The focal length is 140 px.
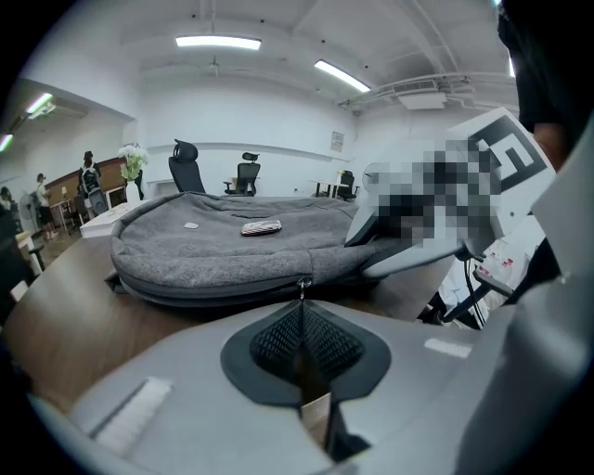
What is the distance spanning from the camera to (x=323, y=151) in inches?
143.45

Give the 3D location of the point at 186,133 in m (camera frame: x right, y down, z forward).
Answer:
(-2.347, -2.071, 2.030)

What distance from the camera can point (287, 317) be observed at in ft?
0.287

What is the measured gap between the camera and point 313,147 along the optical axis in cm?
346.2

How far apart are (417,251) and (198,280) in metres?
0.186

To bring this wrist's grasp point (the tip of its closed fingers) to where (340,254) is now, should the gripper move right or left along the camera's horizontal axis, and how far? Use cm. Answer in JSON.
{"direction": "right", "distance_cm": 3.0}

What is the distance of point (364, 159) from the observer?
3.635 m

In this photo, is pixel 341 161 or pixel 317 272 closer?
pixel 317 272

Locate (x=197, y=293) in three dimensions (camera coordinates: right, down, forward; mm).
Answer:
(-82, 49, 93)

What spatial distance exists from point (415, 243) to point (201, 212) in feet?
1.157

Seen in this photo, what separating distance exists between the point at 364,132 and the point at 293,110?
7.127 ft

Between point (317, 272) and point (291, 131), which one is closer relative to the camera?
point (317, 272)

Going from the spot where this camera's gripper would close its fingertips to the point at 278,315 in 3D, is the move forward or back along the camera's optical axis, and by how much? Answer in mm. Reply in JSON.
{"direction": "back", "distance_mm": 26}

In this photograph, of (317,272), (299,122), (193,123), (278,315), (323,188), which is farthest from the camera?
(323,188)

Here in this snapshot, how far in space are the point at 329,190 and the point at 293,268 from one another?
3.717 m

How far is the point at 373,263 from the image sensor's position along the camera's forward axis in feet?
0.406

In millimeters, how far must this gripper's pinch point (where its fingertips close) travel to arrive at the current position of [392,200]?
124

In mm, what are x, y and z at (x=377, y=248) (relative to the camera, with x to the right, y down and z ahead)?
(83, 16, 140)

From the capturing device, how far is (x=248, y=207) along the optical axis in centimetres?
34.5

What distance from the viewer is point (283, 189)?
3707 millimetres

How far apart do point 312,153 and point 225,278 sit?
4.142m

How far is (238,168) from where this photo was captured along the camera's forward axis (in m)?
2.187

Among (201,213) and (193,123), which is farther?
(193,123)

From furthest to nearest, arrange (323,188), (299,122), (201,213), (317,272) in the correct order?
(323,188), (299,122), (201,213), (317,272)

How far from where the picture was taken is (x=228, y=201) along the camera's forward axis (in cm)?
33.8

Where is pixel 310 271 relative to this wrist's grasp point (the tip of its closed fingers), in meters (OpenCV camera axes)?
(0.001, -0.019, 0.013)

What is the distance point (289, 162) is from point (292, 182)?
536 millimetres
